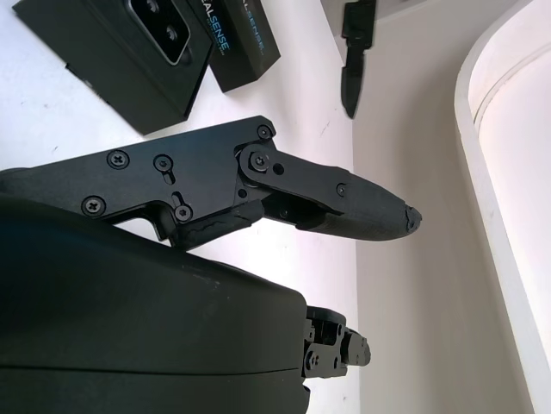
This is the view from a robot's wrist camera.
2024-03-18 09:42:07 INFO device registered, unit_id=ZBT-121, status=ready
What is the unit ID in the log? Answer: The unit ID in the log is ZBT-121.
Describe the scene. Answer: Black mechanical parts with visible screws, which look like robotic fingers, reach over a white surface. Dark boxes with printed lettering sit near the top left. To the right are a plain pale floor and a white, curved-edged object.
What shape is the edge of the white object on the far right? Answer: Smoothly curved
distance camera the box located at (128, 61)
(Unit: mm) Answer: 174 millimetres from the camera.
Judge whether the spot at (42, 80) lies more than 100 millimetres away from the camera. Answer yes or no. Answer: yes
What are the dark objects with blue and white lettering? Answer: They look like product boxes, with lettering that appears to read RealSense.
